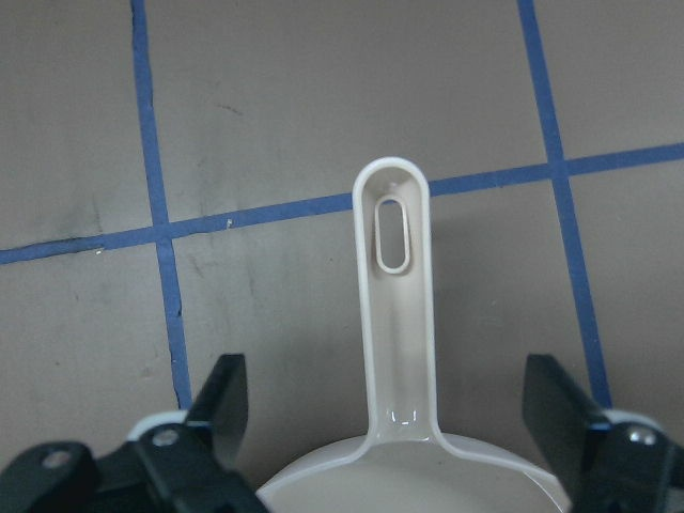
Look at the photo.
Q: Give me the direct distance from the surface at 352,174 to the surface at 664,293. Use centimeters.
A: 18.9 cm
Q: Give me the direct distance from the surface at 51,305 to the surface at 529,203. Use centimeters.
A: 29.1 cm
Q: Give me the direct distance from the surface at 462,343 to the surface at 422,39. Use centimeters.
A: 18.5 cm
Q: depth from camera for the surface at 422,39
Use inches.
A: 11.9 in
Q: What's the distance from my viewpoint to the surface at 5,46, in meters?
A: 0.322 m
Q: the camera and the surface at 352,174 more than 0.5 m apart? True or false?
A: false
